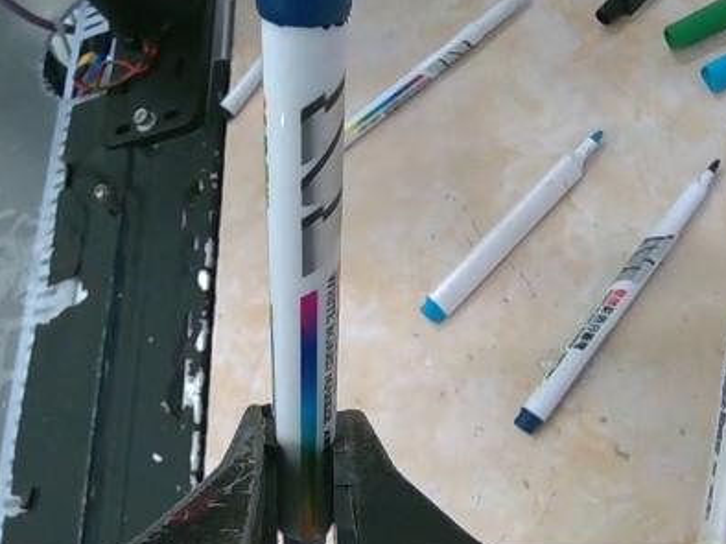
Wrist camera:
<question>Which of these is closer to the viewer: the surface at [656, 402] or the surface at [54, 502]?</question>
<answer>The surface at [656, 402].</answer>
<question>Does the gap between the lens and the surface at [599, 148] exceed 500 mm? Reply YES or NO.</question>
<answer>NO.</answer>
<question>How far into the scene is the surface at [642, 10], counting from the camera?</question>
<answer>Roughly 349 mm.</answer>
<question>How far back from the lens is the surface at [666, 69]?</question>
<answer>Roughly 332 mm.</answer>
<question>So is the surface at [474, 334] further from the camera than 200 mm, would you say? Reply YES or NO.</question>
<answer>YES.</answer>
<question>Camera distance of the surface at [688, 491]?</question>
<answer>Roughly 259 mm.</answer>
<question>Estimate the real-world distance between the surface at [666, 69] and the surface at [642, 10].</question>
<answer>Roughly 36 mm.</answer>
